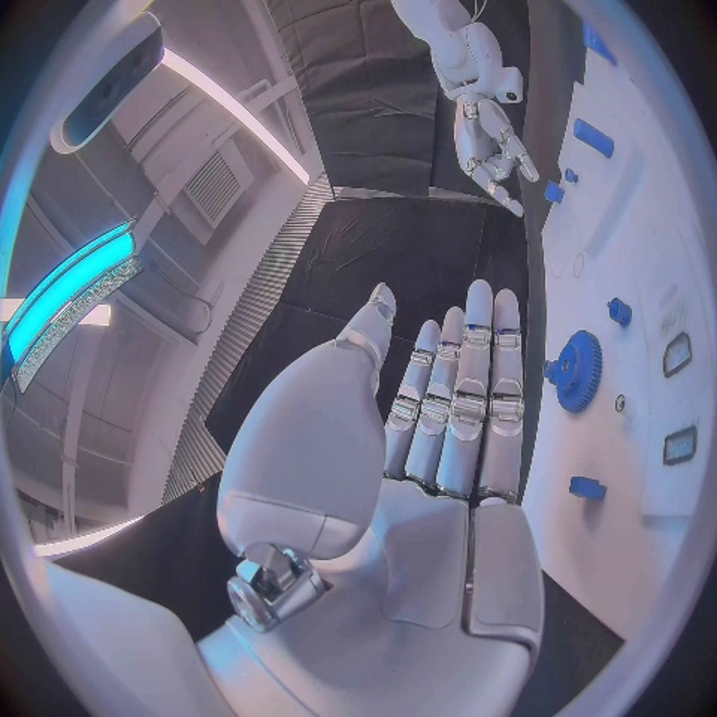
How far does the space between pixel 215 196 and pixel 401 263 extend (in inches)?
80.31

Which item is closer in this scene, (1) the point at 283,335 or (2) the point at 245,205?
(1) the point at 283,335

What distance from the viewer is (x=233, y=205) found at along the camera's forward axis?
1.733 m

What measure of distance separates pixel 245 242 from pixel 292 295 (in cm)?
111.9

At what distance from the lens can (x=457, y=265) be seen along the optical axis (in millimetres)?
855

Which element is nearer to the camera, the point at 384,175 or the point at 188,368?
the point at 384,175

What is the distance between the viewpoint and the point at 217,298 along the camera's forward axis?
1658mm

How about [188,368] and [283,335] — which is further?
[188,368]

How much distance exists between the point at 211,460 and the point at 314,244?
1417 mm

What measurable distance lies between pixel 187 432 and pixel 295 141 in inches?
106.46

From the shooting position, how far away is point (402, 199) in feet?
3.676

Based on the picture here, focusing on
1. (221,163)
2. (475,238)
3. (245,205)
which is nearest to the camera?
(475,238)

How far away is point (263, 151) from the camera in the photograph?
167.5cm

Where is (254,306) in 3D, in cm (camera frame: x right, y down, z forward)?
(-84.8, -33.5, 143.7)

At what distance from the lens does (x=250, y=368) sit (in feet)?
3.651

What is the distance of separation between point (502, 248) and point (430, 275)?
393mm

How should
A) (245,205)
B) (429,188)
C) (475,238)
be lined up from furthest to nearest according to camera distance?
(245,205)
(429,188)
(475,238)

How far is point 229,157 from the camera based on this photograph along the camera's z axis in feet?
4.650

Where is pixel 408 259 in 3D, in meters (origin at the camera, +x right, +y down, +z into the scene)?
(0.227, -0.407, 0.956)

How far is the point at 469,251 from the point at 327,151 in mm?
1094

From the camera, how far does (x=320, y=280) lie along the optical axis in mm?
1121

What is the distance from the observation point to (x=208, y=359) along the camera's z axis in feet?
4.883

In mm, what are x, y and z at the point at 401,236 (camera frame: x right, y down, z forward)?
(206, -540, 1018)
